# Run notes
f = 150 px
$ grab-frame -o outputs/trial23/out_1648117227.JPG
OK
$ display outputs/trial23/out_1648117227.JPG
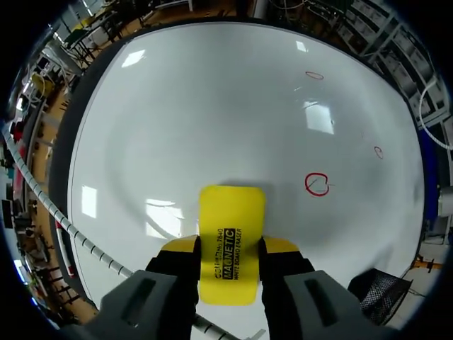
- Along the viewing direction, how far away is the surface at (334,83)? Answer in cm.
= 16.2
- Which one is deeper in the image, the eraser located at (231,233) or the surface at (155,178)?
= surface at (155,178)
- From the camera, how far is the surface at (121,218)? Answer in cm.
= 13.0
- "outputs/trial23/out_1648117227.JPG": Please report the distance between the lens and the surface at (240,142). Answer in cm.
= 14.3
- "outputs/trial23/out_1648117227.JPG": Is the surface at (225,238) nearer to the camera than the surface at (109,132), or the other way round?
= surface at (225,238)
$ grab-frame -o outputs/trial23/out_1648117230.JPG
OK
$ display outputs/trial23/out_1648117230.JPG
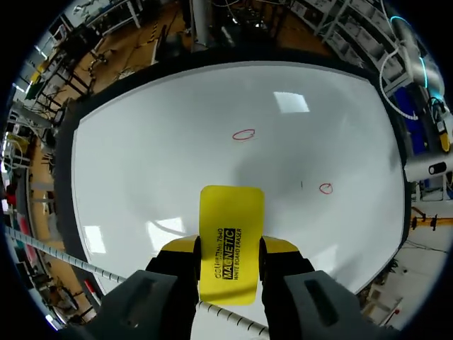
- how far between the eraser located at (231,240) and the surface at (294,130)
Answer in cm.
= 19.5
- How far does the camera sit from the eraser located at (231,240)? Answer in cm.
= 9.4
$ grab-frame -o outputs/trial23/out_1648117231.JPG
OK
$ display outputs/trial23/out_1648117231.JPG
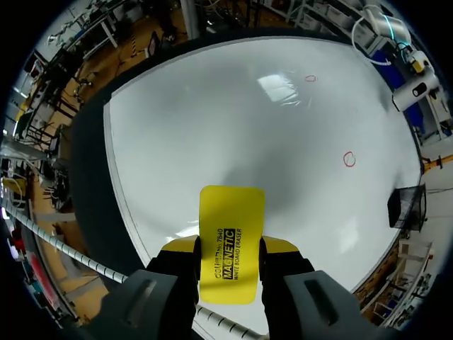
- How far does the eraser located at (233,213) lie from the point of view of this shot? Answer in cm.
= 10.0
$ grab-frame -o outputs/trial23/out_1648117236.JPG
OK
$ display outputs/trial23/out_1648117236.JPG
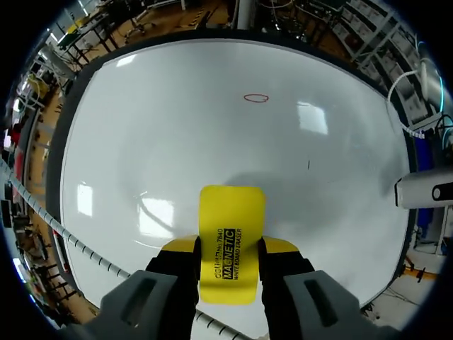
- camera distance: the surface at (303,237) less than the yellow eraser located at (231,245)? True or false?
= False
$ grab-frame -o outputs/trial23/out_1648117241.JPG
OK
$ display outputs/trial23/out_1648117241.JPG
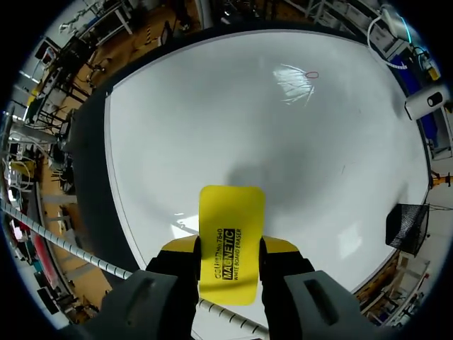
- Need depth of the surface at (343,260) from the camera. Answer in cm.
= 15.9
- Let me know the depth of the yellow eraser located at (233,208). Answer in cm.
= 9.9
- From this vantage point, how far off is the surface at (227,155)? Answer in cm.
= 18.2
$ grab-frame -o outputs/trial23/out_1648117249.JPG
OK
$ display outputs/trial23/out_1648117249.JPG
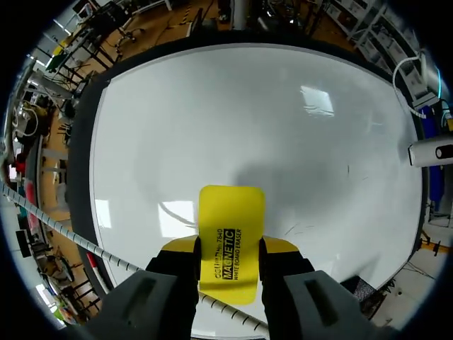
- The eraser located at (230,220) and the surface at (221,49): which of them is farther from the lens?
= surface at (221,49)
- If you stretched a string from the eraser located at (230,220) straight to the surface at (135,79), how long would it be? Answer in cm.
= 29.9
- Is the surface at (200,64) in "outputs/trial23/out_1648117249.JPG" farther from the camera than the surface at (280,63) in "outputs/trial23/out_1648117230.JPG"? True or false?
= False
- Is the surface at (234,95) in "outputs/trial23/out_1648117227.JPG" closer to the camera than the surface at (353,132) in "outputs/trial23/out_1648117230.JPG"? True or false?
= True
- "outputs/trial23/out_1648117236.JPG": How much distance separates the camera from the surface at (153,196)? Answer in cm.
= 16.2
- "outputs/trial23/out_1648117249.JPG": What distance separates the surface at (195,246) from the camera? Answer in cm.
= 8.6
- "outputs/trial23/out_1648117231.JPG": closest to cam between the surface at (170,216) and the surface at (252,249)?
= surface at (252,249)
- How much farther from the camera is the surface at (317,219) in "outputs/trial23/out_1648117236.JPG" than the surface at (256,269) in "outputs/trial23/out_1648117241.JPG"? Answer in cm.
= 7.2
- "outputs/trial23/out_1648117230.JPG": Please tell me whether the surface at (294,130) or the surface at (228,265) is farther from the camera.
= surface at (294,130)
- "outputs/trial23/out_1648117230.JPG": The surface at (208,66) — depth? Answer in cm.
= 22.6
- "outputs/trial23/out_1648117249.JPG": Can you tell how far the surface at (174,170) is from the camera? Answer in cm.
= 18.6
